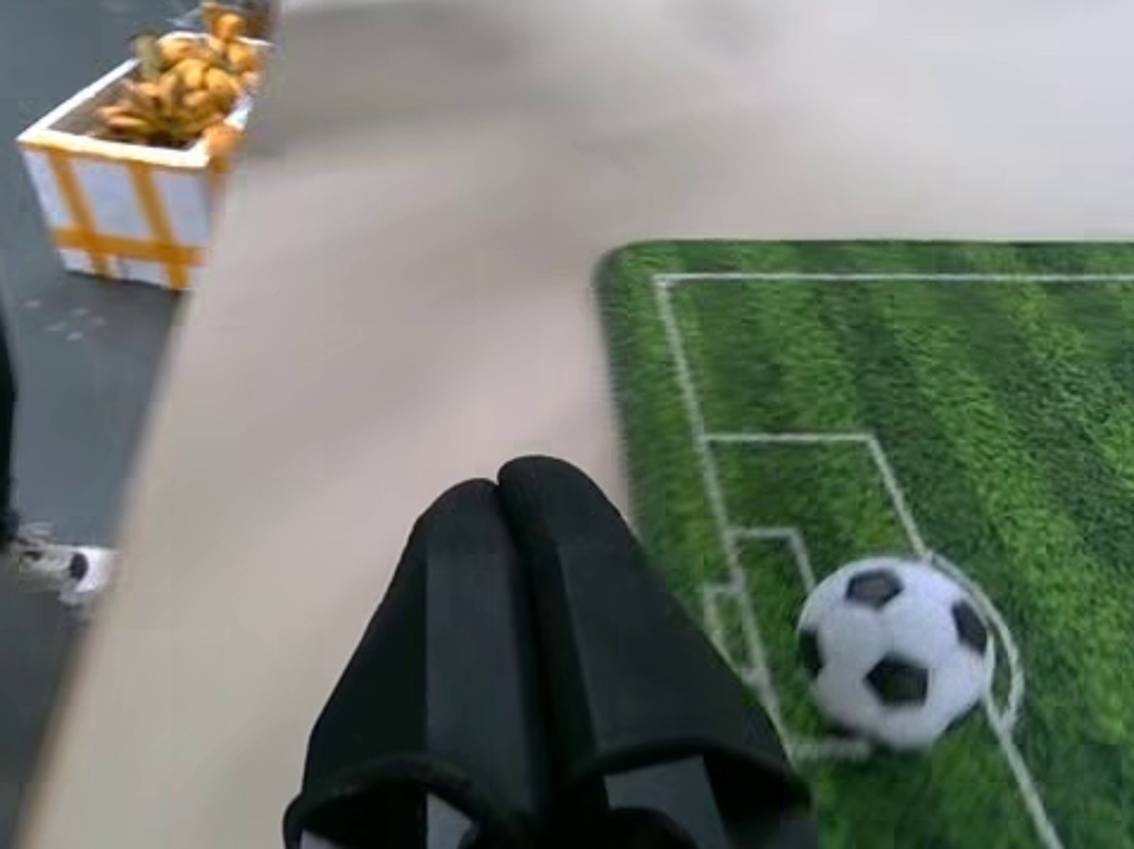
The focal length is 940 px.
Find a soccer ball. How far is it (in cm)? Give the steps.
Pixel: (895, 643)
Edge pixels: (826, 717), (958, 584)
Size in pixels = √((958 - 826)² + (717 - 584)²) = 187 px
True size ≈ 2.4 cm
Distance = focal length × true size / size in pixels = 940 × 2.4 / 187 = 12.1 cm
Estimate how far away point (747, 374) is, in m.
0.17
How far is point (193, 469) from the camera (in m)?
0.16
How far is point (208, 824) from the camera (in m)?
0.12
